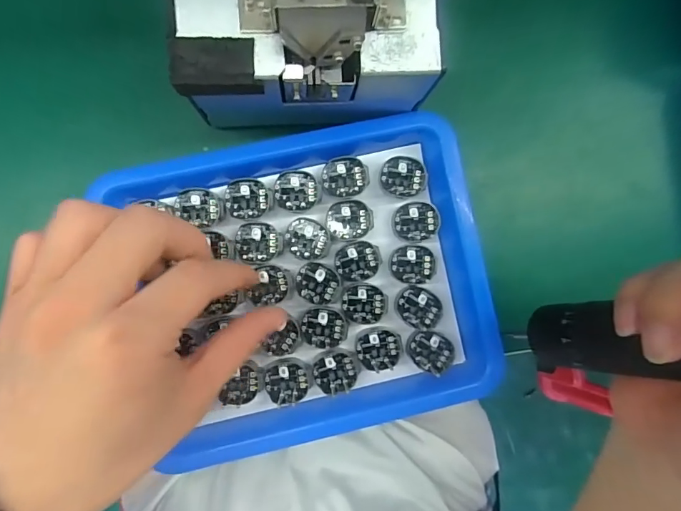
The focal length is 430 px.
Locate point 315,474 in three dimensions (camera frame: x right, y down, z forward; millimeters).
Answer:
(-19, 173, 340)

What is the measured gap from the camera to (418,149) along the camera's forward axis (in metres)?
0.268

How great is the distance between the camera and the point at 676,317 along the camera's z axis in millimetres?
159

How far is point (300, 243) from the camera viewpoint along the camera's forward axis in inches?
10.27

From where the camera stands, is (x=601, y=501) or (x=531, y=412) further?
(x=531, y=412)

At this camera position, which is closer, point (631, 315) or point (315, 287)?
point (631, 315)

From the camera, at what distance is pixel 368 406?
26.8 centimetres

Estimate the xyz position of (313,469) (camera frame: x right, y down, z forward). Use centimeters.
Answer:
(-2.1, 16.9, 34.1)

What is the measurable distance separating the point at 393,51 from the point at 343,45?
0.077 ft

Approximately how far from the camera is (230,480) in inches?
13.42

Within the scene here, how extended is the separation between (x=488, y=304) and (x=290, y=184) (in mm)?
138

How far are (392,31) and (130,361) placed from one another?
17.5 centimetres

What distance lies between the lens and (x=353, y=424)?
266 millimetres

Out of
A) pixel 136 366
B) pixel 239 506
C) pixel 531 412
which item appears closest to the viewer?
pixel 136 366

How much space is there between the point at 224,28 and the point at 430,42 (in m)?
0.093

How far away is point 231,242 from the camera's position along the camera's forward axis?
0.837 feet

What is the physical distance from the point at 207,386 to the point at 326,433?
0.103 metres

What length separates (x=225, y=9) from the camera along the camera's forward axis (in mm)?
190

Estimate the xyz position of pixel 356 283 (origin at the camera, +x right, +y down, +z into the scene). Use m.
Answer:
(0.010, 0.017, 0.263)

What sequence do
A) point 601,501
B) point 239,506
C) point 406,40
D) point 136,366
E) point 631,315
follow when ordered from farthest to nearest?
point 239,506 > point 601,501 > point 406,40 > point 631,315 > point 136,366

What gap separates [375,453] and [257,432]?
0.438ft

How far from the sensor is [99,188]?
23.9cm

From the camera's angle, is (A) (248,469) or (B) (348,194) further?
(A) (248,469)
